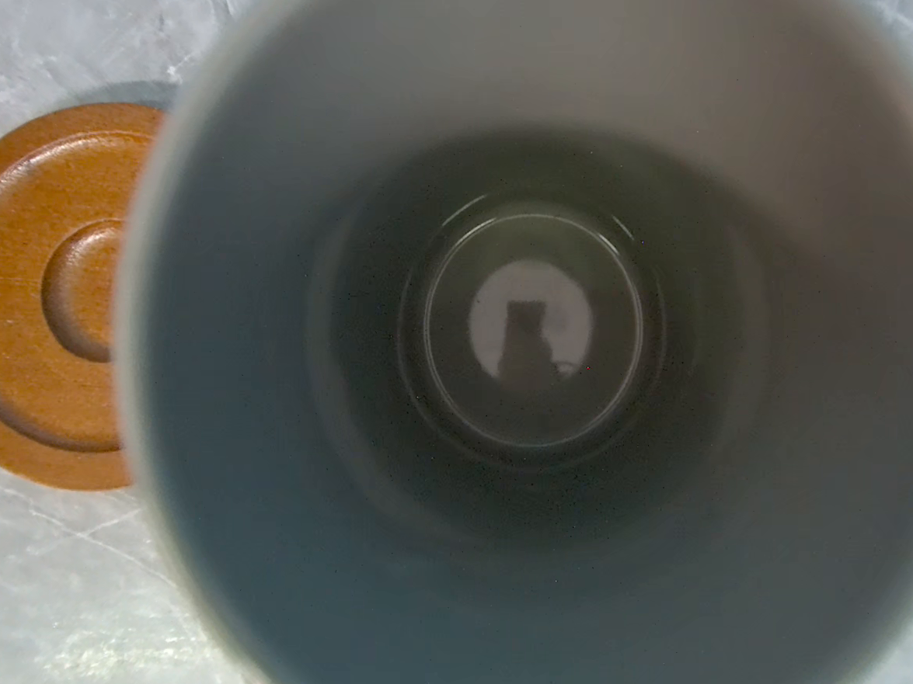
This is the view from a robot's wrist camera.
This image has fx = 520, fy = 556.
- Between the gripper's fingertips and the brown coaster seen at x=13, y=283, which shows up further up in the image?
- The brown coaster seen at x=13, y=283.
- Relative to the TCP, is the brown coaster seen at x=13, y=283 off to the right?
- No.
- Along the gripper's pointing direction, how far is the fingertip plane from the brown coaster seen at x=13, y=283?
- 8 centimeters.
